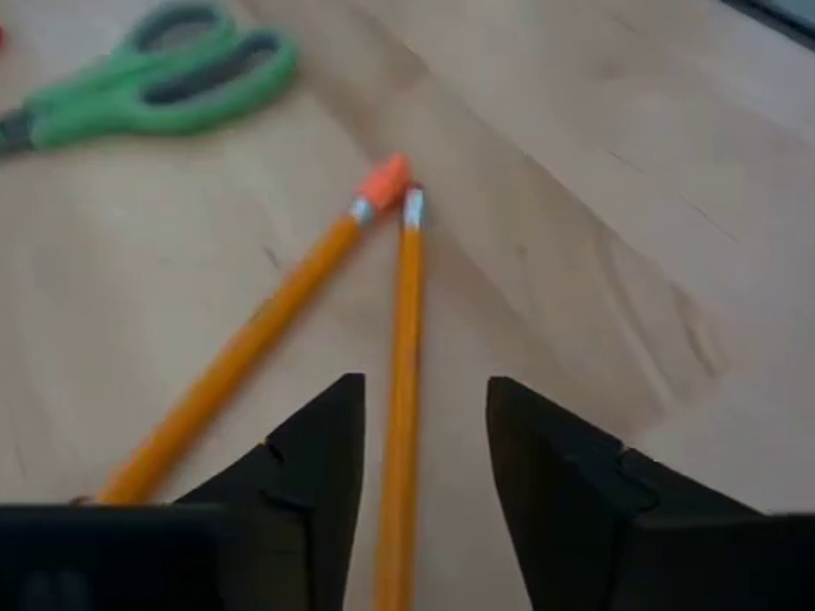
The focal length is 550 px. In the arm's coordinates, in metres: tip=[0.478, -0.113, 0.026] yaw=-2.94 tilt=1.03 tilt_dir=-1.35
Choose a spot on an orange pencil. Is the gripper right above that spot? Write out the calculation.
Orange pencil: pixel (138, 477)
Spot straight below the gripper: (433, 463)
Offset right in the picture ≈ -0.067 m
Offset up in the picture ≈ -0.005 m
Picture right, in the arm's axes = (cos(yaw), sin(yaw)) = (cos(-2.94), sin(-2.94)) = (-0.980, -0.200)
Picture up, in the arm's axes = (-sin(yaw), cos(yaw)) = (0.200, -0.980)
Move = offset right × picture right + offset up × picture up = -0.067 × (-0.980, -0.200) + (-0.005) × (0.200, -0.980) = (0.065, 0.018) m
New position = tip + move = (0.478, -0.113) + (0.065, 0.018) = (0.543, -0.095) m
Distance to move = √(0.065² + 0.018²) = 0.067 m
Lined up (within 0.02 m)? 0.067 ≥ 0.02, so no
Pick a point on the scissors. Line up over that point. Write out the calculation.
Scissors: pixel (191, 73)
Spot straight below the gripper: (433, 463)
Offset right in the picture ≈ -0.083 m
Offset up in the picture ≈ 0.144 m
Picture right, in the arm's axes = (cos(yaw), sin(yaw)) = (cos(-2.94), sin(-2.94)) = (-0.980, -0.200)
Picture up, in the arm's axes = (-sin(yaw), cos(yaw)) = (0.200, -0.980)
Move = offset right × picture right + offset up × picture up = -0.083 × (-0.980, -0.200) + 0.144 × (0.200, -0.980) = (0.110, -0.125) m
New position = tip + move = (0.478, -0.113) + (0.110, -0.125) = (0.588, -0.238) m
Distance to move = √(0.110² + (-0.125)²) = 0.167 m
Lined up to begin with (within 0.02 m)? 0.167 ≥ 0.02, so no
